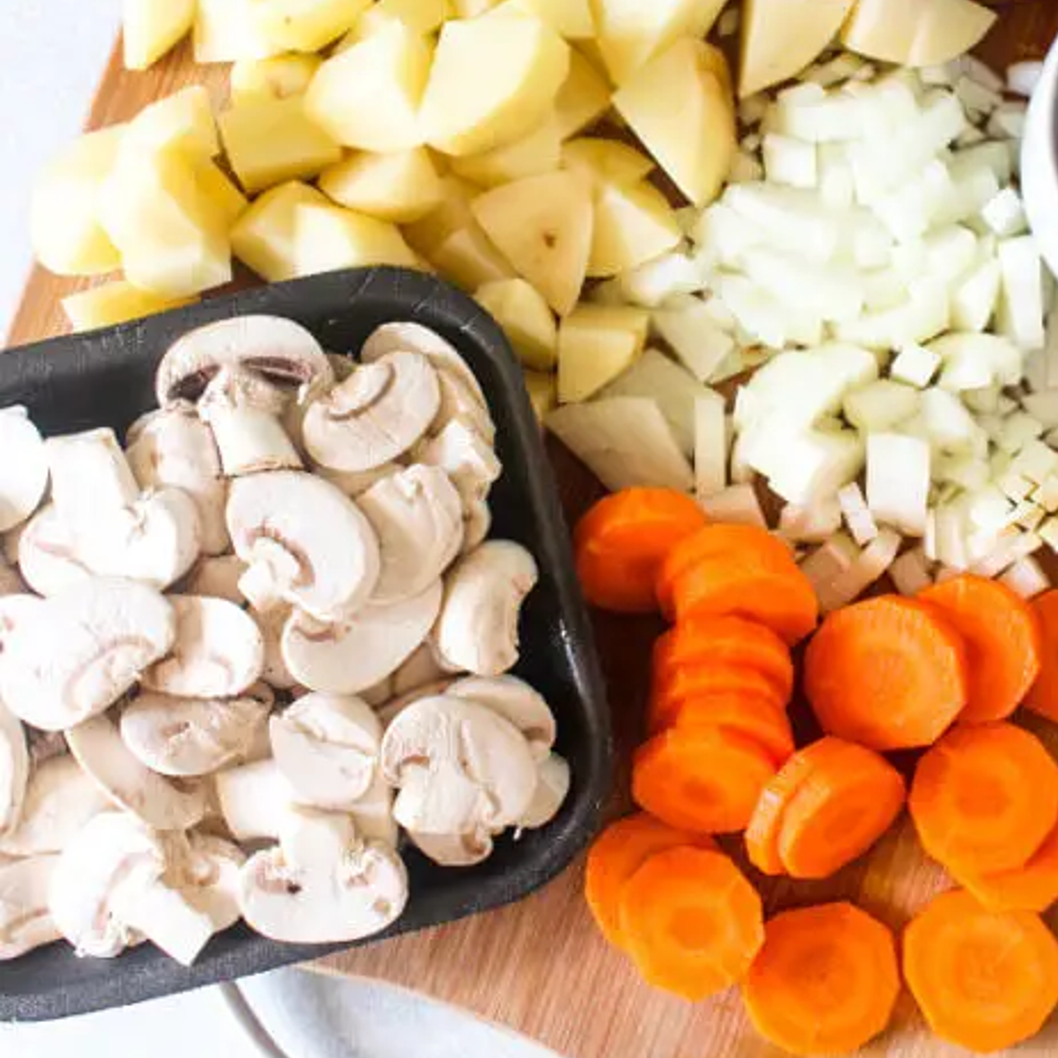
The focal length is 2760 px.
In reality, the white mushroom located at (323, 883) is 0.034 m wide.
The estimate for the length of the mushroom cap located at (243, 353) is 0.034 m.
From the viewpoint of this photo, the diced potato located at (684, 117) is 0.631 m away.
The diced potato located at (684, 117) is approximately 0.024 m in width.
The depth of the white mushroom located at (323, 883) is 0.564 m.
